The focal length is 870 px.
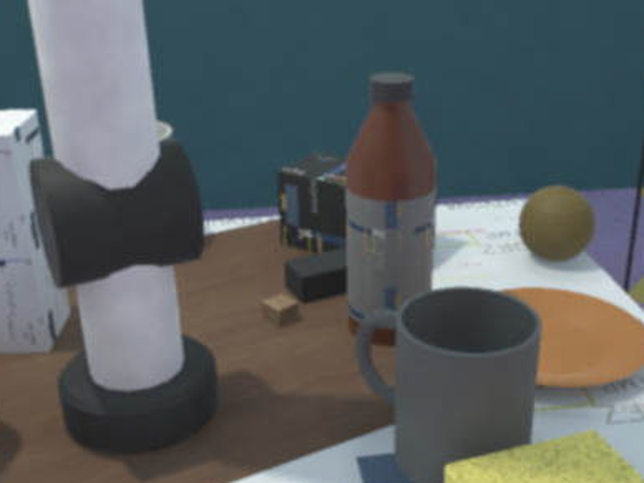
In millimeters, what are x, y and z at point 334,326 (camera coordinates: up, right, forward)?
(-66, 10, 666)

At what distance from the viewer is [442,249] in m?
0.793

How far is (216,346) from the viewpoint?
64.4 centimetres

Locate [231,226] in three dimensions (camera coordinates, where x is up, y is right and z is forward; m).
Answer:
(0.014, -0.088, 0.856)

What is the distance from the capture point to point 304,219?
78.5 cm

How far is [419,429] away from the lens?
0.478 m

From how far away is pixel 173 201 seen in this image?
48.9 cm

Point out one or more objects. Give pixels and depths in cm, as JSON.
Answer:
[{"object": "block", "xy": [281, 311], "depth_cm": 66.1}]

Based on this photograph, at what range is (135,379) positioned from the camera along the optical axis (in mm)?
527

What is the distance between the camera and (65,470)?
0.516 metres

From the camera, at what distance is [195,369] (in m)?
0.549
